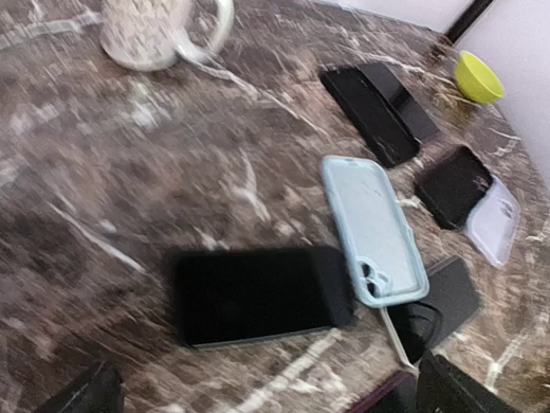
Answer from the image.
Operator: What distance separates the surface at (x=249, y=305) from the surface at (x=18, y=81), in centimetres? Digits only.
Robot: 28.7
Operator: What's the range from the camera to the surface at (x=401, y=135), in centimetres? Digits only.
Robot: 43.0
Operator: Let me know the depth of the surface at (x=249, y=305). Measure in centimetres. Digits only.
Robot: 25.8
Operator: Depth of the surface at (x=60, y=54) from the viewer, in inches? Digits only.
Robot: 11.6
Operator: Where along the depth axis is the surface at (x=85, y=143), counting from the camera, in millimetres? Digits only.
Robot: 267
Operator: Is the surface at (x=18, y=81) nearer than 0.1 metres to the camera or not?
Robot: no
